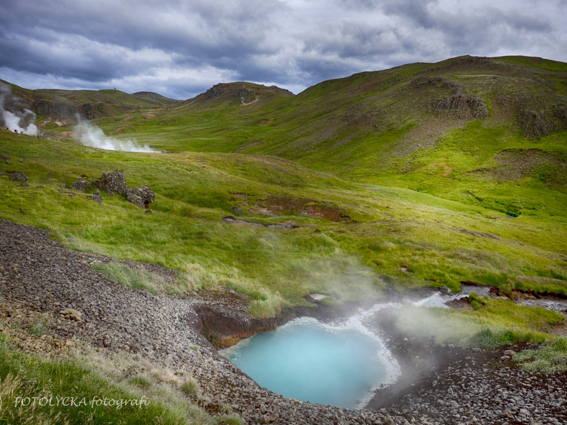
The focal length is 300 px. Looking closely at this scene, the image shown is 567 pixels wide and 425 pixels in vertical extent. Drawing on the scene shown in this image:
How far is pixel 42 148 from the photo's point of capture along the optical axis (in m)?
52.4

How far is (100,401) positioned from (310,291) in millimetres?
19602

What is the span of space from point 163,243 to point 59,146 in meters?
49.4

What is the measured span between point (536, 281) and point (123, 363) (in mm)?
36195

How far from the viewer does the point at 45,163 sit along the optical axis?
43.0 meters

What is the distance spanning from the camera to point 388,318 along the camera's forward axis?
2113 centimetres

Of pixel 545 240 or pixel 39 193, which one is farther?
pixel 545 240

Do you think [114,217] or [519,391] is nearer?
[519,391]

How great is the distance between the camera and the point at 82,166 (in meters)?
47.7

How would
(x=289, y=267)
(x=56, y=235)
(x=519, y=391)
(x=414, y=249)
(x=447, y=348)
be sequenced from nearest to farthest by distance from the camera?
1. (x=519, y=391)
2. (x=447, y=348)
3. (x=56, y=235)
4. (x=289, y=267)
5. (x=414, y=249)

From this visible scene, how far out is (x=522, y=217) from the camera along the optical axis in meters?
68.9

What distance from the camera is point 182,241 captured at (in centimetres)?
3035

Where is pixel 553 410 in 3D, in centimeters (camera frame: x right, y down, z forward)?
(878, 644, 961)

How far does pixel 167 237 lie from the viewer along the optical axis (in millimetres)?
30215

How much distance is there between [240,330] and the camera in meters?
17.8

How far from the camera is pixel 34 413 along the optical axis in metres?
4.81

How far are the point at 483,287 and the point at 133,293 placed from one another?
29.8m

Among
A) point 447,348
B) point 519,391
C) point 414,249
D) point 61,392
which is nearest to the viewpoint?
point 61,392

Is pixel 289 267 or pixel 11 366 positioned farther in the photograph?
pixel 289 267

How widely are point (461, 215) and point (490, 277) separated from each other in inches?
1574

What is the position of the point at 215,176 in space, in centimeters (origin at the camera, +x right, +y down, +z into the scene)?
(-1414, -747, 6168)

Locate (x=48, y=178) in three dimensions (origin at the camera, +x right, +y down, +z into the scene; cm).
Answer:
(-2958, -433, 3742)

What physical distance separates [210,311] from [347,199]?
49958 millimetres
